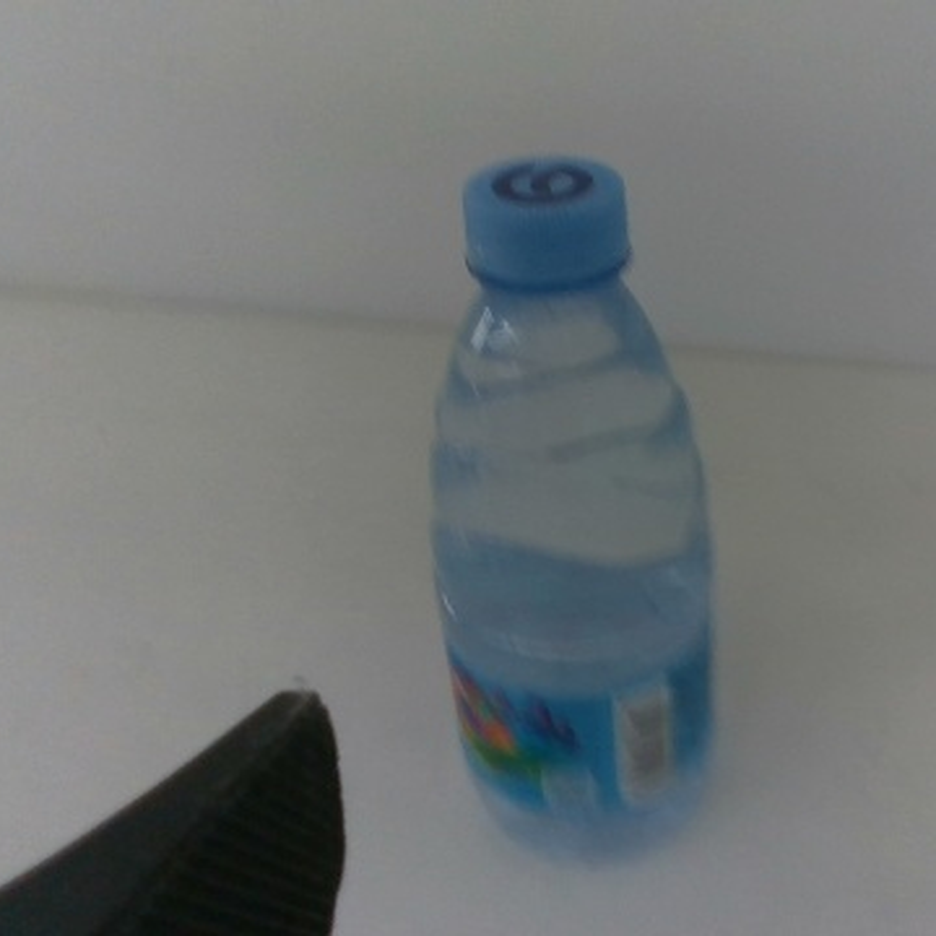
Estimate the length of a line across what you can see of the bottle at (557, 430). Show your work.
Real size ≈ 16.6 cm
Edges: (525, 159), (608, 851)
Size in the image = sqrt((608 - 525)^2 + (851 - 159)^2) = 697 px
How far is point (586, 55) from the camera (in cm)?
45.9
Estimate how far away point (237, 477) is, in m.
0.450
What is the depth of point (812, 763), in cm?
32.5
